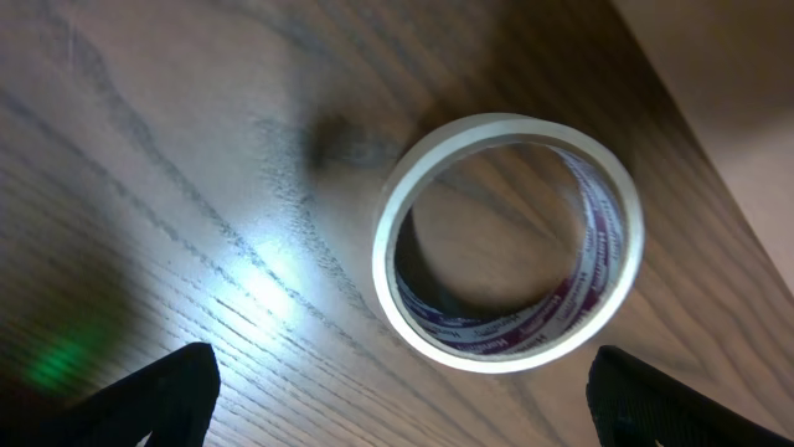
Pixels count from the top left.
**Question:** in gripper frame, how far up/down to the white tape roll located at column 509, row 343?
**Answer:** Down by 34 mm

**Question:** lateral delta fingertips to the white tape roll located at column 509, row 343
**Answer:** Right by 42 mm

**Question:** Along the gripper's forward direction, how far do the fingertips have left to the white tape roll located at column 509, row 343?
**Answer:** 45 mm

